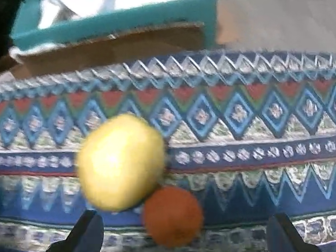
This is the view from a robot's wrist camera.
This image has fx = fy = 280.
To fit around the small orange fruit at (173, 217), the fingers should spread 1.8 in.
